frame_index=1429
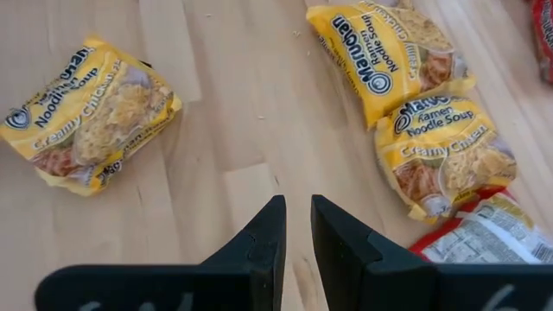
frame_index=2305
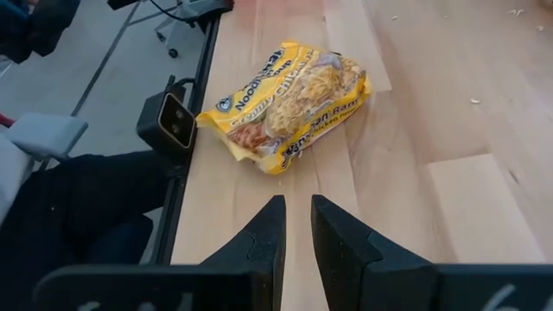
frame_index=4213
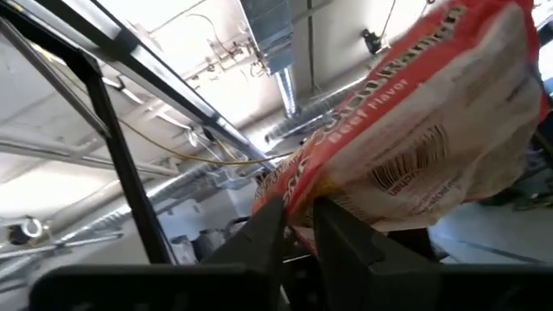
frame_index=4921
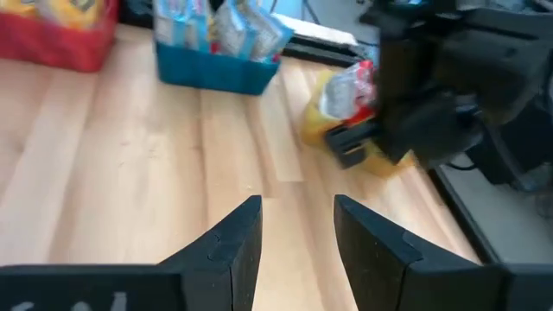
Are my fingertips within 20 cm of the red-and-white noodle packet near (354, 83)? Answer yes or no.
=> no
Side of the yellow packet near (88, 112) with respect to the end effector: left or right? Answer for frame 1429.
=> I'd say left.
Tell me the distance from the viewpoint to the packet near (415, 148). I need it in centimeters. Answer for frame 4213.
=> Its depth is about 10.3 cm.
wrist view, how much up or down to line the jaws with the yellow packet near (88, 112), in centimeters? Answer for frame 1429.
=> Move 1.0 cm up.
